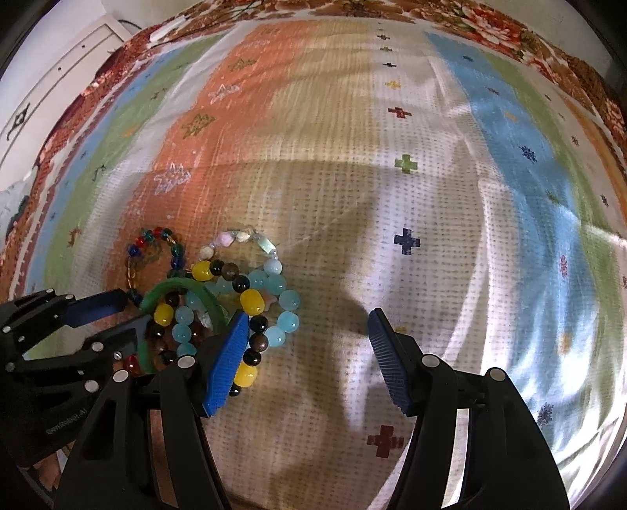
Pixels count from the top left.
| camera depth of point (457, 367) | 10 cm |
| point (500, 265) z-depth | 12 cm |
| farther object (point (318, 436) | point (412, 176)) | point (412, 176) |
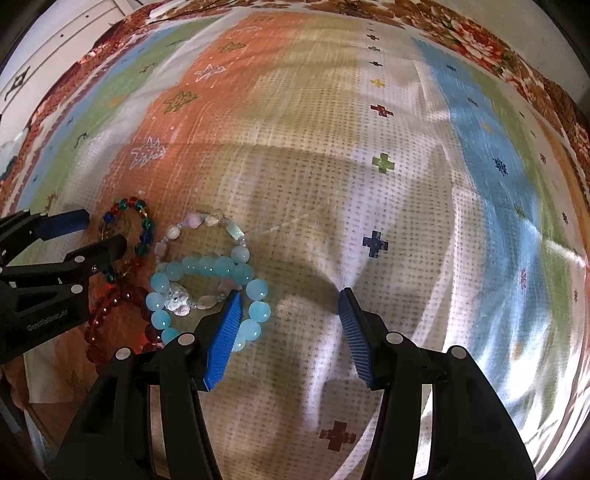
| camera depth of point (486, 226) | 12 cm |
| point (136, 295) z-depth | 12 cm |
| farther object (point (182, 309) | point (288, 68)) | point (288, 68) |
